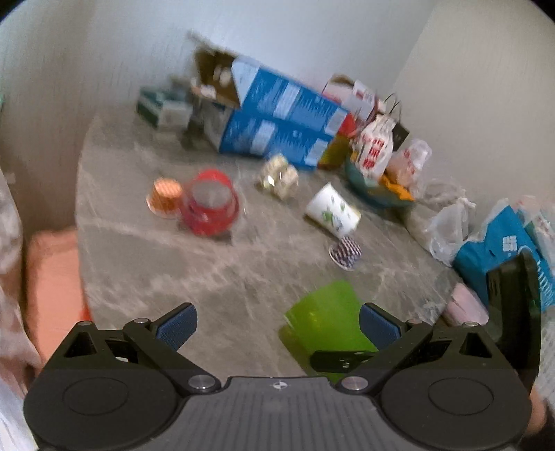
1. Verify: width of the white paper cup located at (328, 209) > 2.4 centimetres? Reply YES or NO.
YES.
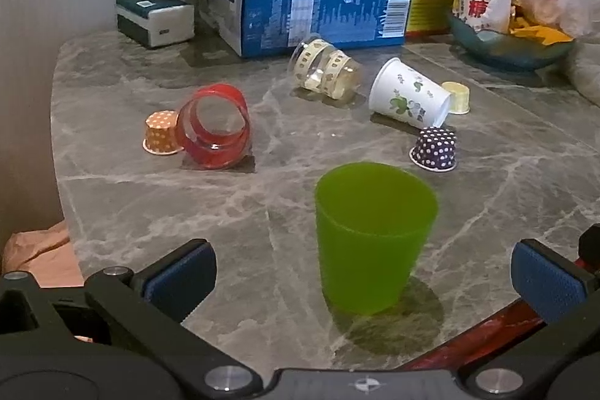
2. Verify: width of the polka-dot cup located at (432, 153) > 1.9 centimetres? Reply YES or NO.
YES.
